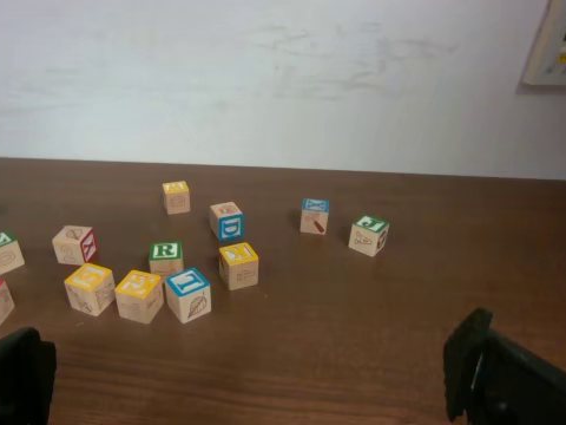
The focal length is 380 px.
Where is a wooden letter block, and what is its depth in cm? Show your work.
Location: (89, 285)
Edges: (82, 310), (97, 266)
Apparent size = √((97 - 82)² + (310 - 266)²) = 46 px
Physical size ≈ 4.1 cm
Depth = focal length × physical size / apparent size = 380 × 4.1 / 46 = 33.9 cm
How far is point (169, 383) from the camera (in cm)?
28.1
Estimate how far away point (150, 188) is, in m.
0.574
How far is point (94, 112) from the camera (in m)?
0.629
